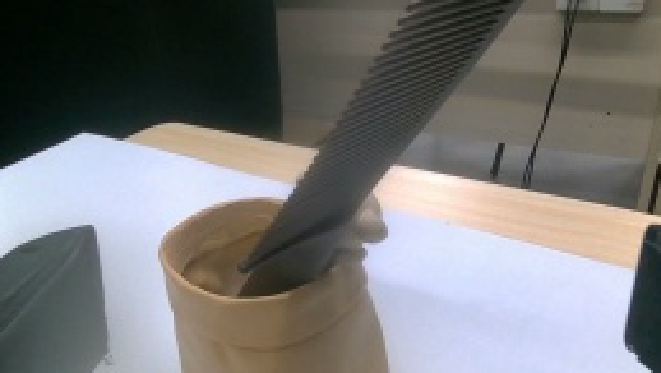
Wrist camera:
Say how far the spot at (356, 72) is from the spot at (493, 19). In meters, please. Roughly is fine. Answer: 1.6 meters
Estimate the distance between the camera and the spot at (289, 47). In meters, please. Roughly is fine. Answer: 1.7 meters
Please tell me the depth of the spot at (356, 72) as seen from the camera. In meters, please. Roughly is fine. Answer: 1.6 meters
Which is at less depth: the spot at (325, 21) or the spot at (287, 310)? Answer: the spot at (287, 310)
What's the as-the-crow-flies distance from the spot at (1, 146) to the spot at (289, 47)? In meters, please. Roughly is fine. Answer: 0.9 meters
